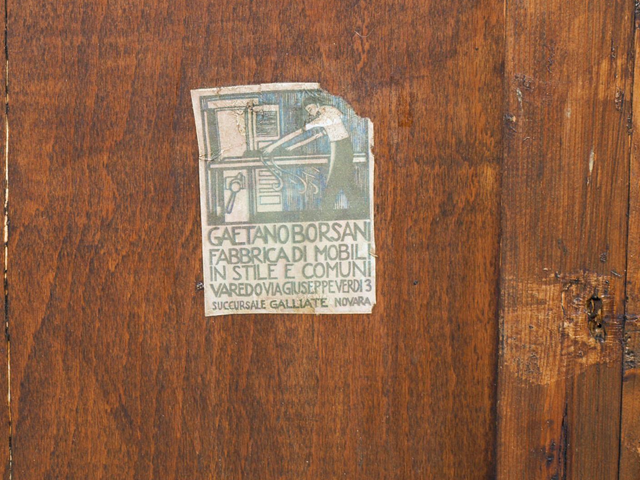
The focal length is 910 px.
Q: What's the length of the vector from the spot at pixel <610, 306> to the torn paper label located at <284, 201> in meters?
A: 0.125
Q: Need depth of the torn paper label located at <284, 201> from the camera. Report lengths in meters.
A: 0.332
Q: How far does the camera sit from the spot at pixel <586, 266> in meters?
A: 0.332
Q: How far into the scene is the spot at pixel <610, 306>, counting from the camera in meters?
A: 0.332
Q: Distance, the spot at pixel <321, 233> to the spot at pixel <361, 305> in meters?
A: 0.031
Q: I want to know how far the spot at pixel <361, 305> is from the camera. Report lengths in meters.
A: 0.336
